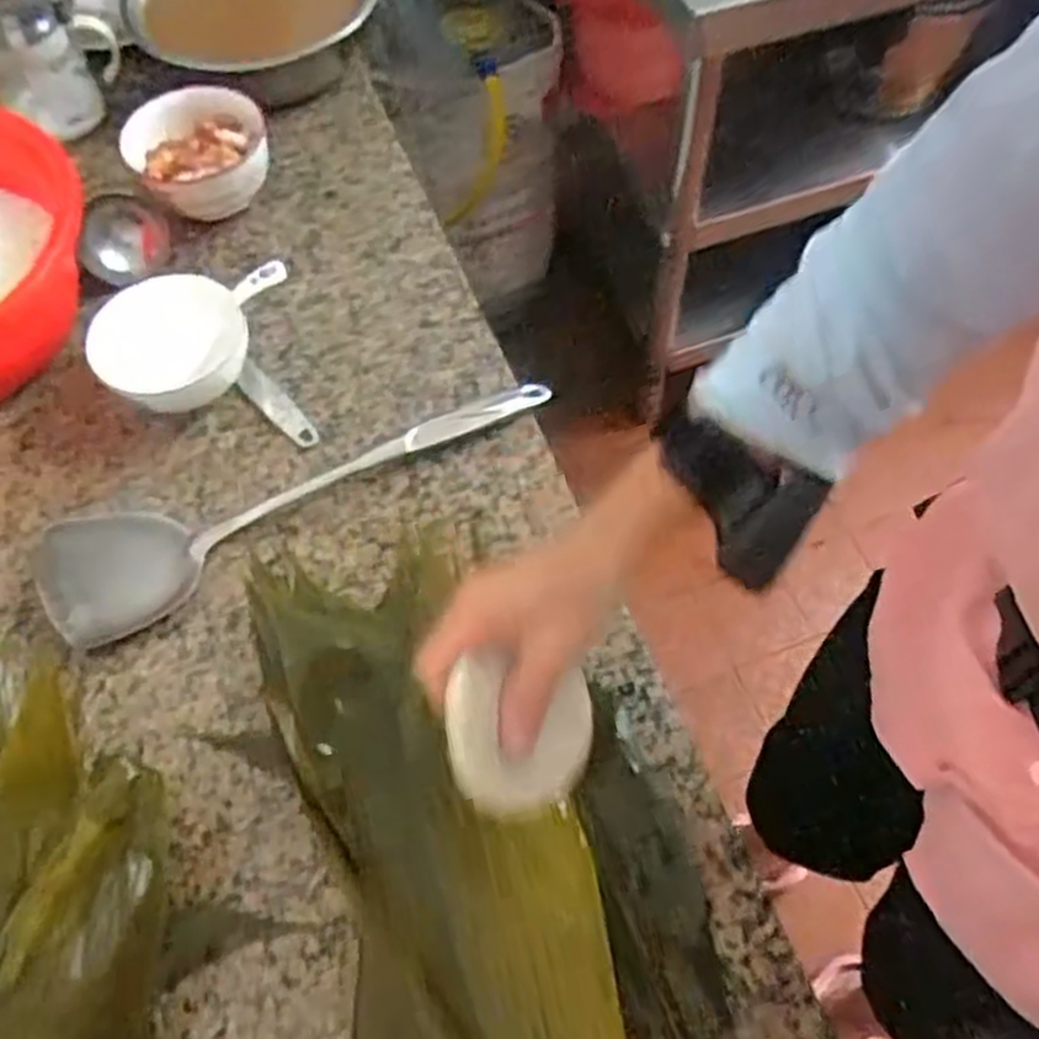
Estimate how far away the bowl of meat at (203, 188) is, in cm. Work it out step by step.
Edges: (118, 151), (269, 152)
Actual size ≈ 12.5 cm
Size in pixels = √((269 - 118)² + (152 - 151)²) = 151 px
Focal length ≈ 900 px
Distance = focal length × actual size / size in pixels = 900 × 12.5 / 151 = 74.5 cm
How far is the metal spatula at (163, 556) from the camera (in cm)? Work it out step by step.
Edges: (39, 600), (552, 397)
Actual size ≈ 38.3 cm
Size in pixels = √((552 - 39)² + (600 - 397)²) = 552 px
Distance = focal length × actual size / size in pixels = 900 × 38.3 / 552 = 62.4 cm
